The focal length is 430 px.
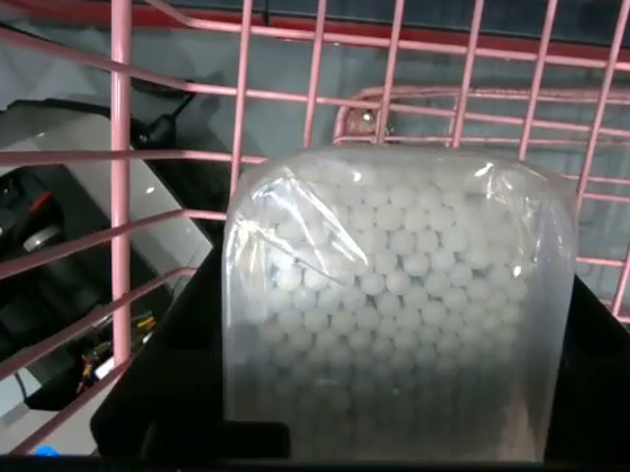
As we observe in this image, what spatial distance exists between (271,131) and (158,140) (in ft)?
0.714

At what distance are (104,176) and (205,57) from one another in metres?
0.291

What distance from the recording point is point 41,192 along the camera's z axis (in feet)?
2.147

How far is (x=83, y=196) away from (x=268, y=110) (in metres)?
0.333

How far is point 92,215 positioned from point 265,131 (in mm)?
320

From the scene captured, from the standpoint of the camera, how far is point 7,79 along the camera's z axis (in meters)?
0.837

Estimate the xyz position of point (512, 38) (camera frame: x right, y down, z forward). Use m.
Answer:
(0.280, -0.280, 0.587)

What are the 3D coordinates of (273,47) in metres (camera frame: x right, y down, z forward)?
(-0.069, -0.323, 0.740)

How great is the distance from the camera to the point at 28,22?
791 mm

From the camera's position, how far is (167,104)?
76.1cm

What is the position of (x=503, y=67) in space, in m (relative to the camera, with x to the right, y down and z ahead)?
(0.304, -0.272, 0.670)

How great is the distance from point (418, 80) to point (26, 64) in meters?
0.714

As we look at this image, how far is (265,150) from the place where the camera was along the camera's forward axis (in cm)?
81.1

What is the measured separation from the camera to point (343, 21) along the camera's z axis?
2.065 ft

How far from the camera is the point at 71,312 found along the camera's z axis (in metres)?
0.685

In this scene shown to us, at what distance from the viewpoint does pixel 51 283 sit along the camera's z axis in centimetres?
67.6

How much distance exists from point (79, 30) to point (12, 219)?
1.168 feet

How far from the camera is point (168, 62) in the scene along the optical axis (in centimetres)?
77.4
